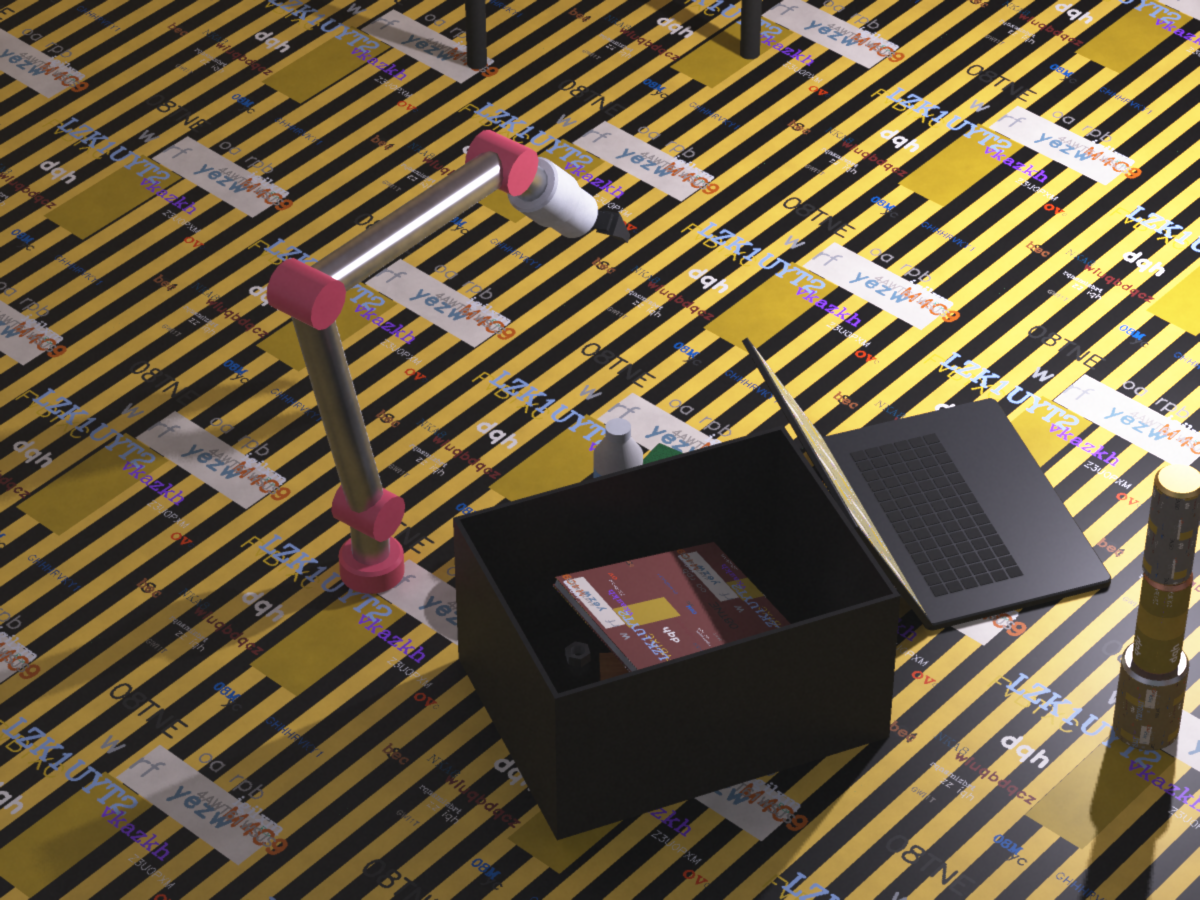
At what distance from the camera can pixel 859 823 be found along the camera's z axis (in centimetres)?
383.0

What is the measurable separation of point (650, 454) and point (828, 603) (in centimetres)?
36.1

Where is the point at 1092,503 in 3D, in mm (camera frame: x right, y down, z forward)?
(589, 64, 4213)

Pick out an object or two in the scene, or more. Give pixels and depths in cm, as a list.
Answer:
- book [669,604]: 389.6 cm

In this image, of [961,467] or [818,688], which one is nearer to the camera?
[818,688]

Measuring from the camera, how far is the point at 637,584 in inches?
153.80

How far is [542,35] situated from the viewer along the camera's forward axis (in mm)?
4935

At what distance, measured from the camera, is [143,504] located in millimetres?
4214

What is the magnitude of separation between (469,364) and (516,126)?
50.0 centimetres

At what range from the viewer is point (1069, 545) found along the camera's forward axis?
13.585 feet

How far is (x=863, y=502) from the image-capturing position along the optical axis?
4197 millimetres

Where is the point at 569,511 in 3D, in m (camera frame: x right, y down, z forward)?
(-0.034, 0.069, 3.930)

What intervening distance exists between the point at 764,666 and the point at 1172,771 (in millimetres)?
488

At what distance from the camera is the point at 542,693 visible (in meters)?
3.71

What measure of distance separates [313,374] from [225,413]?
521 mm

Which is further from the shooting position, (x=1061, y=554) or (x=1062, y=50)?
(x=1062, y=50)

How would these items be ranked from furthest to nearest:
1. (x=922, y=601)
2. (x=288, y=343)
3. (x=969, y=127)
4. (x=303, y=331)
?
(x=969, y=127)
(x=288, y=343)
(x=922, y=601)
(x=303, y=331)

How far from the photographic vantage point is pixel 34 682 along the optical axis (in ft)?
13.10
